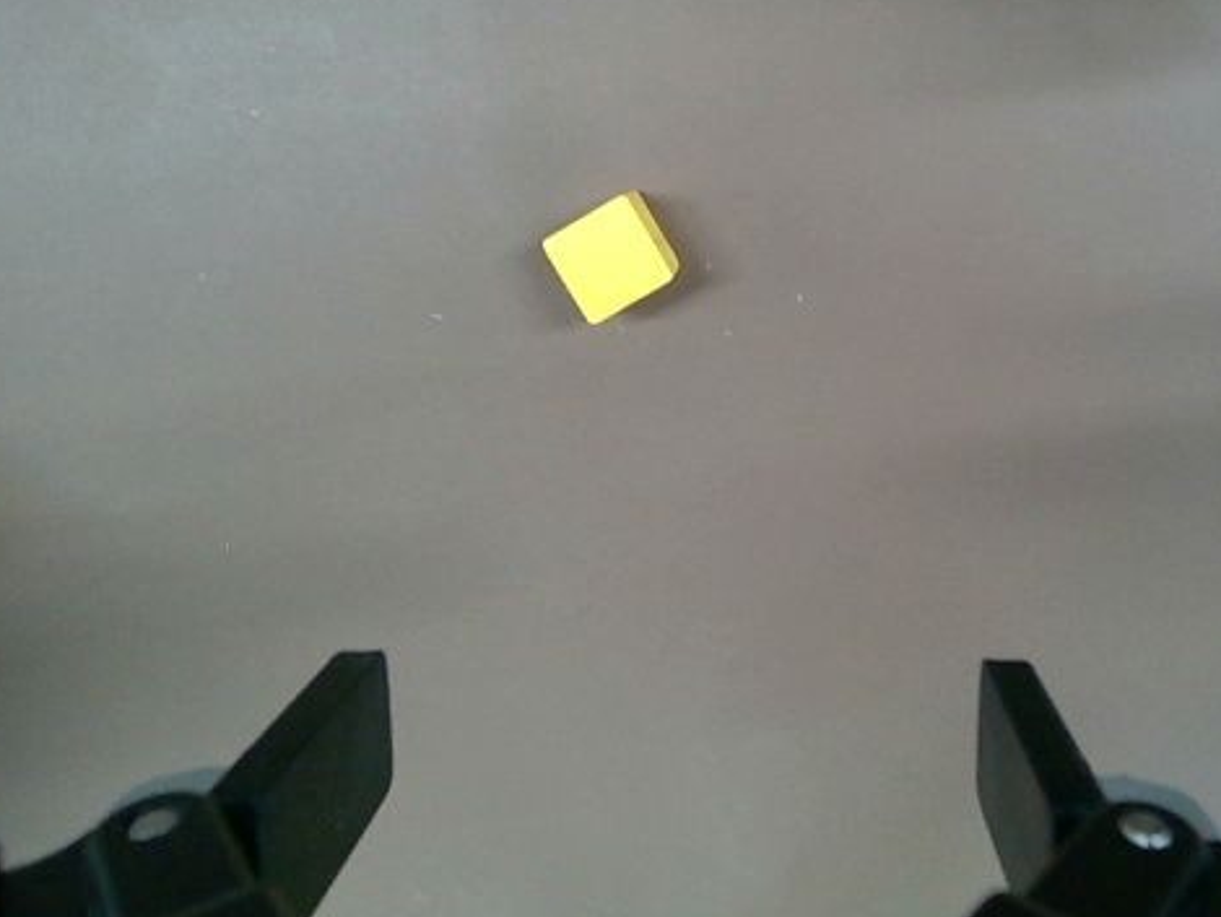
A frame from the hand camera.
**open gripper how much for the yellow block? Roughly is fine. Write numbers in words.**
Two inches.

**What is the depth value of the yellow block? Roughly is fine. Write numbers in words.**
Twenty inches.

